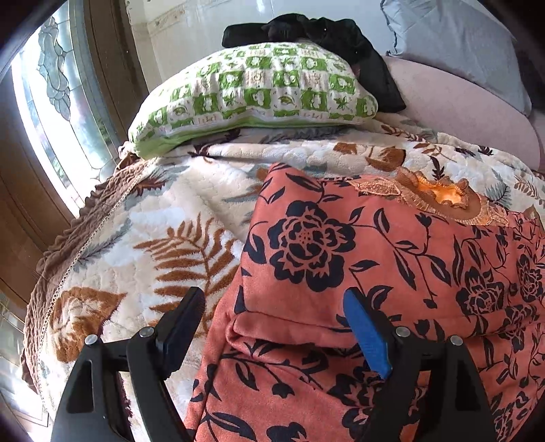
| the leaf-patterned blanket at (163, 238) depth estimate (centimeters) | 23.0 |
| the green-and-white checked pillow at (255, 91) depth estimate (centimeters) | 28.9 |
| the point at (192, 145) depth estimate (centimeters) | 36.3 |
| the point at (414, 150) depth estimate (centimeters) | 31.2 |
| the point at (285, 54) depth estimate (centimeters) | 27.5 |
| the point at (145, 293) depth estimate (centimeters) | 17.5 |
